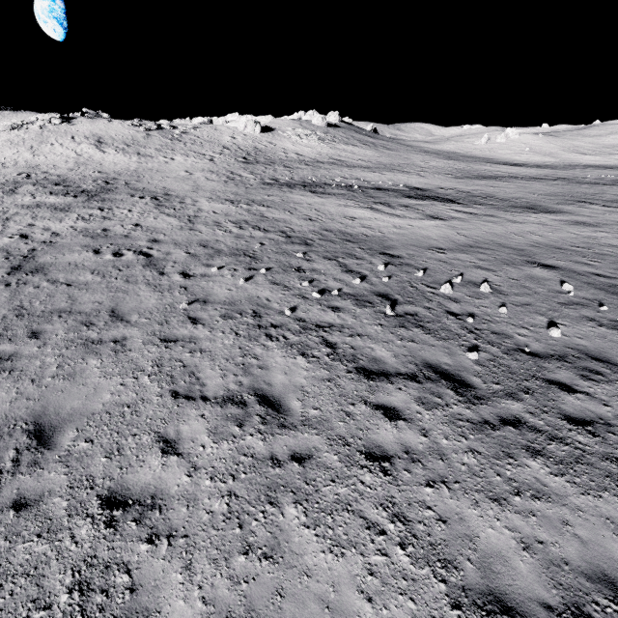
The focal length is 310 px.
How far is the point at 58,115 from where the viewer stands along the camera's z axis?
1757 inches

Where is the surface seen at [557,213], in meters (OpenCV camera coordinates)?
(17.63, -6.74, 21.91)

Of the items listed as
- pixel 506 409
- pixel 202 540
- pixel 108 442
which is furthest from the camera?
pixel 506 409

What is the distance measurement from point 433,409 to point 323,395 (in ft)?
7.30

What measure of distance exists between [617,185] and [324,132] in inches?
1854

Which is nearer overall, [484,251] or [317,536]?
[317,536]

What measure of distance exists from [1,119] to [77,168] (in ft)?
93.1

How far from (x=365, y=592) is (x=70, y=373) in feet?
23.4

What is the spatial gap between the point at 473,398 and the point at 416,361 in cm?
145

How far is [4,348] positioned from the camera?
7688mm

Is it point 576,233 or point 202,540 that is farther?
point 576,233

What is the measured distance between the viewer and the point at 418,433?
5.71m

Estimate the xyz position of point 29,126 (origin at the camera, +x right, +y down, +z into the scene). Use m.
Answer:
(-38.42, -25.02, 42.47)

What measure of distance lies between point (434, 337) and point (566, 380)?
9.64 feet

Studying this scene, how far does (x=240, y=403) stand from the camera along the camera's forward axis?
6.28 m

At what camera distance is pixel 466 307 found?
991 cm

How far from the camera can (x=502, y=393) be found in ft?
21.8

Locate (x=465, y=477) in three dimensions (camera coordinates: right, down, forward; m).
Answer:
(2.54, 2.72, 4.99)

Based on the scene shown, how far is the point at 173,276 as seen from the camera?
11453 mm

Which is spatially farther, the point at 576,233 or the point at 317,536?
the point at 576,233

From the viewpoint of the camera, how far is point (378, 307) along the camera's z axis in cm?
977

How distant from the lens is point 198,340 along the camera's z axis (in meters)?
8.09

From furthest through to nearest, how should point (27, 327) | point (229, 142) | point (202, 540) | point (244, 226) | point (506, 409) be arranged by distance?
point (229, 142)
point (244, 226)
point (27, 327)
point (506, 409)
point (202, 540)
